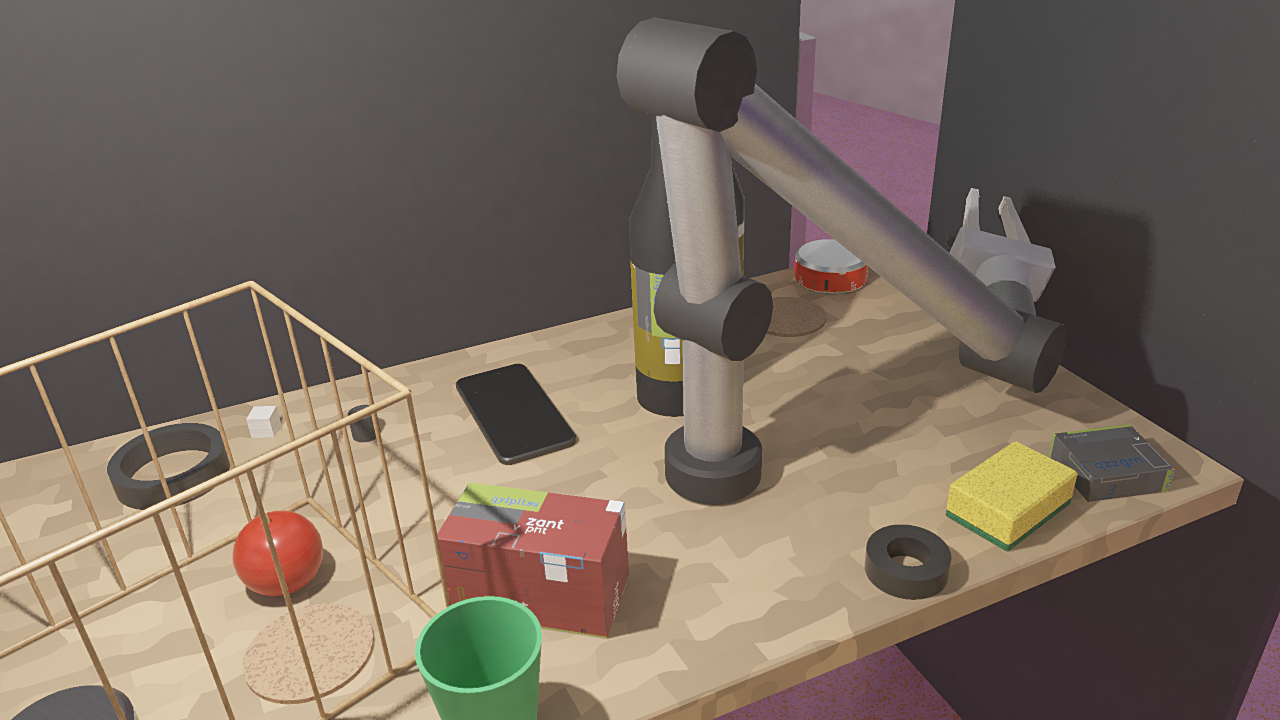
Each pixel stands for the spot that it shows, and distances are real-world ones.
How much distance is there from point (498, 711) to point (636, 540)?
237 millimetres

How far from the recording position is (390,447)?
0.920 metres

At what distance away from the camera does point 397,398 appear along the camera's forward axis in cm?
60.1

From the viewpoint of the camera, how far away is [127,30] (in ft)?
3.223

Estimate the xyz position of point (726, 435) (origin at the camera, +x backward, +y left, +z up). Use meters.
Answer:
(-0.815, -0.071, -0.062)

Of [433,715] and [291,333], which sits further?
[291,333]

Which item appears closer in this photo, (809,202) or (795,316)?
(809,202)

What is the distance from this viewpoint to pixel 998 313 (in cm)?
82.8

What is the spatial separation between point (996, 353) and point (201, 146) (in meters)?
0.831

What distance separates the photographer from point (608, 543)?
2.255ft

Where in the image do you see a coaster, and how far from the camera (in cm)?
(795, 317), 109.4 cm

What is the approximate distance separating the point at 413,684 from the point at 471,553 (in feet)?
0.313

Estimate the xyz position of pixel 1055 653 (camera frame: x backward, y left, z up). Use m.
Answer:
(-1.263, -0.528, -0.373)

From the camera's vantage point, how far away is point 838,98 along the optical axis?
13.756ft

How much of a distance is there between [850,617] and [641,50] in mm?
422

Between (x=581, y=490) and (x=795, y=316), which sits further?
(x=795, y=316)

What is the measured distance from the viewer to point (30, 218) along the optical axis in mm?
1023

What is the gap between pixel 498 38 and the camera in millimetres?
1138
